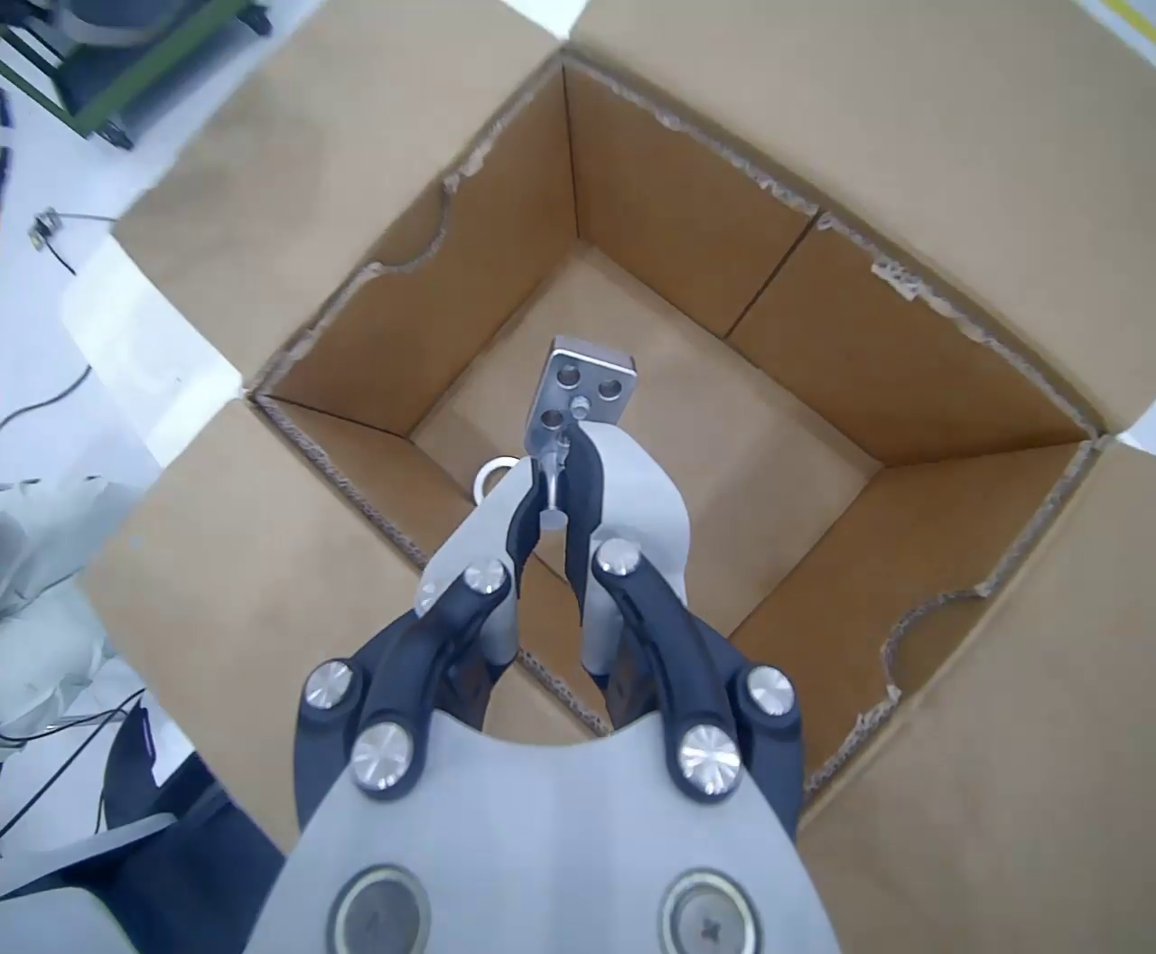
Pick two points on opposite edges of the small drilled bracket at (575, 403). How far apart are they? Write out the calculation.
Actual span ≈ 2.7 cm
Edges: (536, 391), (620, 417)
Span in the image = √((620 - 536)² + (417 - 391)²) = 88 px
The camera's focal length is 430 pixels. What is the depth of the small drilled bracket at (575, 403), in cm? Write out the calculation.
Distance from the camera = focal length · actual span / span in the image = 430 · 2.7 / 88 = 13.2 cm
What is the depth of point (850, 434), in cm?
30.4
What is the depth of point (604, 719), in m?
0.176
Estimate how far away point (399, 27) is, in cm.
20.1
